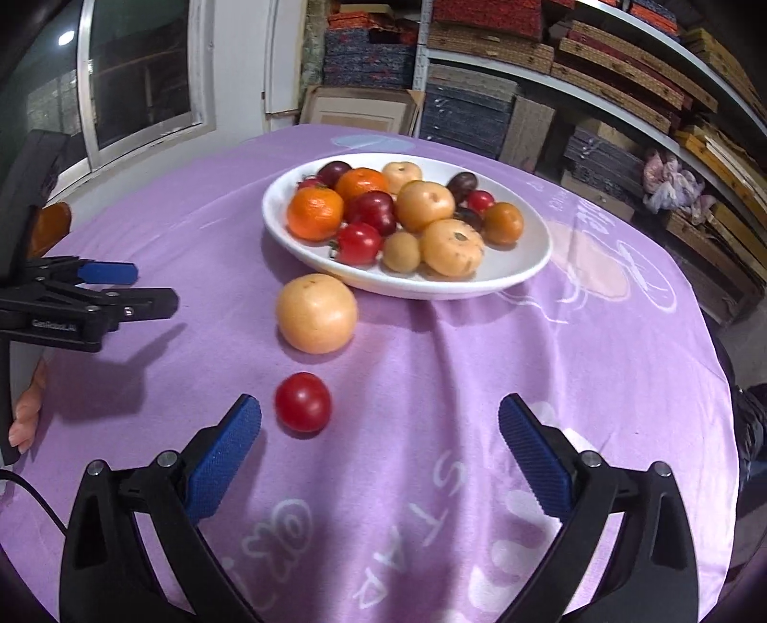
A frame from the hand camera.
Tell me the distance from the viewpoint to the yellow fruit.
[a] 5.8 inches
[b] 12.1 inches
[a] 5.8 inches
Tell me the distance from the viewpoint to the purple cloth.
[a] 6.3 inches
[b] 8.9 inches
[a] 6.3 inches
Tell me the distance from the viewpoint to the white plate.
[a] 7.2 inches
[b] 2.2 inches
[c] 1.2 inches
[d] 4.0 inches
[a] 7.2 inches
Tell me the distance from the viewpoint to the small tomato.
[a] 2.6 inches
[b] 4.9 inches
[b] 4.9 inches
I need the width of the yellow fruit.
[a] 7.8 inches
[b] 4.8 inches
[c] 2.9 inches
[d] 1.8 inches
[d] 1.8 inches
